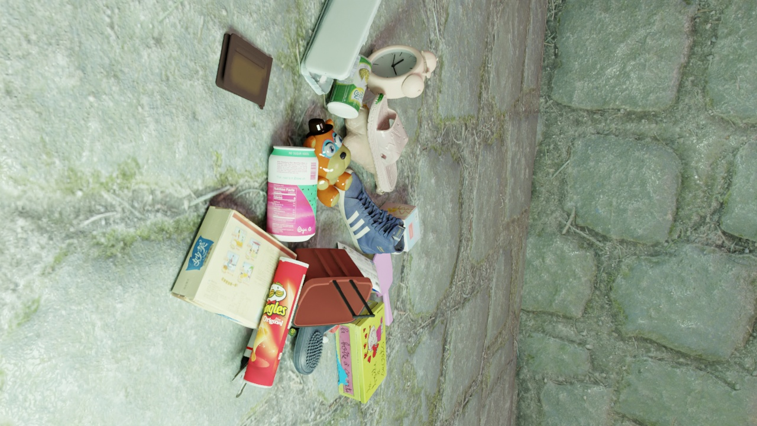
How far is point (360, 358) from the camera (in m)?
1.27
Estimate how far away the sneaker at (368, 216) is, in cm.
124.2
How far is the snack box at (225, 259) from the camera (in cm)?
91.0
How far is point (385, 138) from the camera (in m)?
1.16
